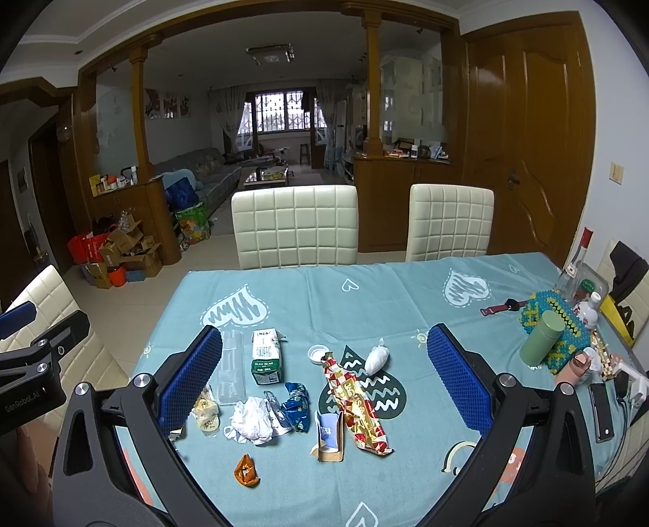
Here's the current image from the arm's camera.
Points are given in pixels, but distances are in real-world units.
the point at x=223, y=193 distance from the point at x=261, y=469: 391.9 cm
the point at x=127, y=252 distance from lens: 181.0 cm
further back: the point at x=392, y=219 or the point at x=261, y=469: the point at x=392, y=219
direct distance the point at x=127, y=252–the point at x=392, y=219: 246.7 cm
